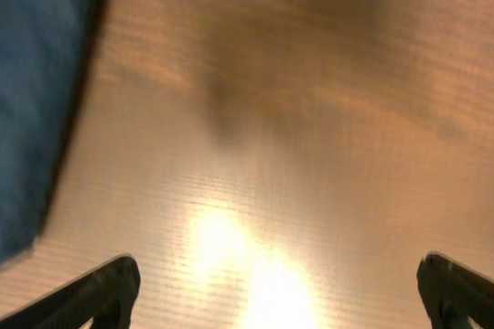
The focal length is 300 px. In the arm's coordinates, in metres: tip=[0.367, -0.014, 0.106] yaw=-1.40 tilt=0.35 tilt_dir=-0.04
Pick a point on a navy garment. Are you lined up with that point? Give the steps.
Navy garment: at (36, 28)
Spot straight below the gripper: (265, 194)
Error right in the image ≈ -0.120 m
Error up in the image ≈ 0.097 m
Image right, in the arm's axes = (cos(yaw), sin(yaw)) = (cos(-1.40), sin(-1.40)) = (0.170, -0.985)
Image up, in the arm's axes = (-sin(yaw), cos(yaw)) = (0.985, 0.170)
Move = error right × image right + error up × image up = -0.120 × (0.170, -0.985) + 0.097 × (0.985, 0.170) = (0.075, 0.135) m
Target = tip + move = (0.367, -0.014) + (0.075, 0.135) = (0.442, 0.121) m
Distance to move = √(0.075² + 0.135²) = 0.154 m
Lined up (within 0.02 m)? 0.154 ≥ 0.02, so no
